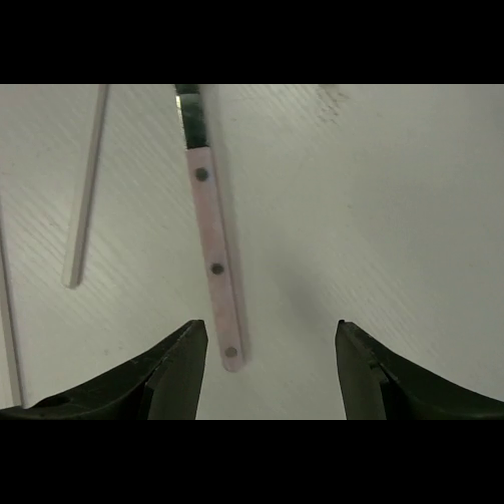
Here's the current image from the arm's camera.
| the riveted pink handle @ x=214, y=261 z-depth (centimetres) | 20.2 |
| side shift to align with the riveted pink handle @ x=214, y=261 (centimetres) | left 2.8 |
